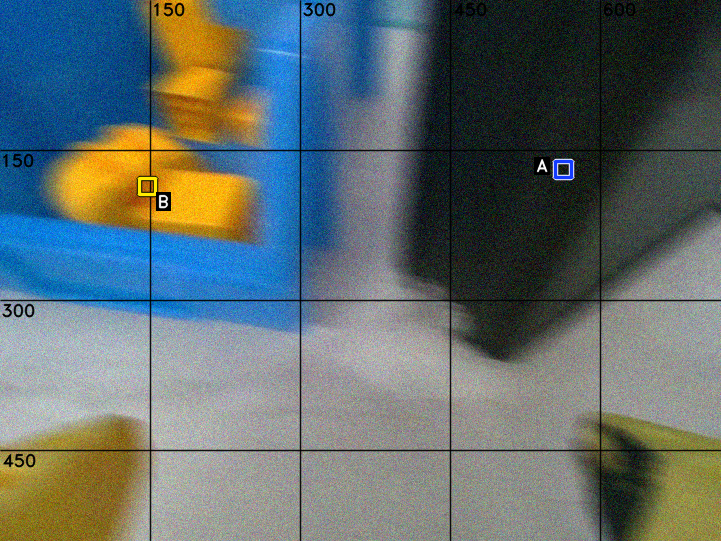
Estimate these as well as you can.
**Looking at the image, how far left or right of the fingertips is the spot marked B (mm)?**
left 96

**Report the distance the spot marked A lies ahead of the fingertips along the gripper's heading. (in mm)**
28

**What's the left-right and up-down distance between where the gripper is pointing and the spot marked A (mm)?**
right 44, up 50

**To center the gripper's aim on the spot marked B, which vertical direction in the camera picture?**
up

